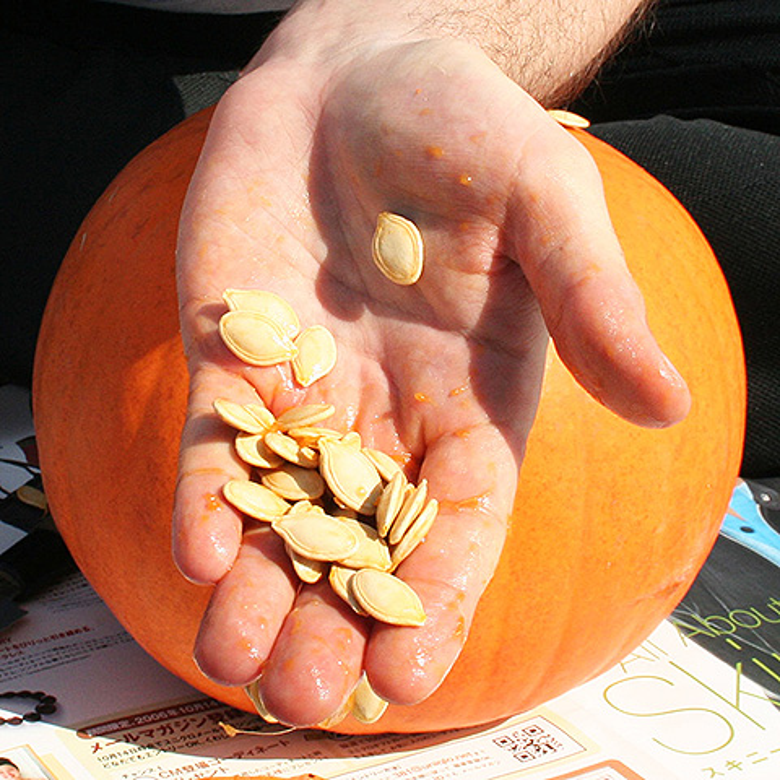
Find the true width of the orange pumpkin.
Answer: approx. 221 mm
Tell me how long the pumpkin seed at pixel <317, 535> is, end to end.
Answer: approx. 22 mm
Do you know how wide the pumpkin seed at pixel <317, 535> is?
Answer: approx. 12 mm
How long does the qr code measure from end to end?
Answer: approx. 23 mm
Which one is farther, camera-wise: the qr code or the pumpkin seed at pixel <317, 535>?
Answer: the qr code
